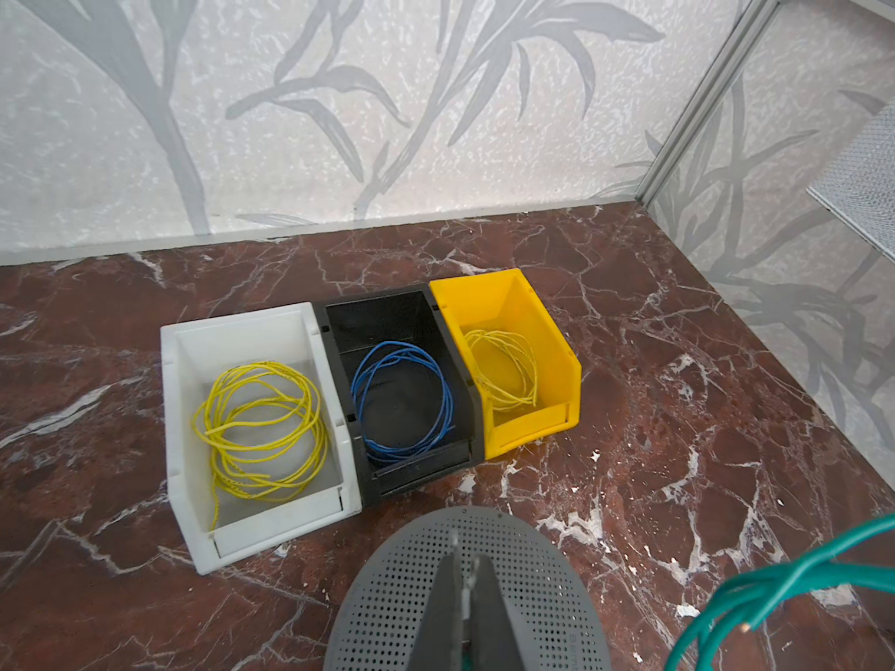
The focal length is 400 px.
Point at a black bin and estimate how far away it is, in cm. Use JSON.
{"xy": [389, 315], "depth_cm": 43.2}
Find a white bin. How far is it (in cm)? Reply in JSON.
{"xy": [204, 347], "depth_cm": 35.3}
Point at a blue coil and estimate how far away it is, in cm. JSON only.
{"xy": [405, 352], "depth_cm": 41.2}
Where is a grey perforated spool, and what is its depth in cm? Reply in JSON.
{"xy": [542, 588], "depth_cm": 30.3}
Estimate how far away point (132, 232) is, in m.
0.481
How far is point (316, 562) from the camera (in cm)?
33.6
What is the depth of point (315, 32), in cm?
41.4
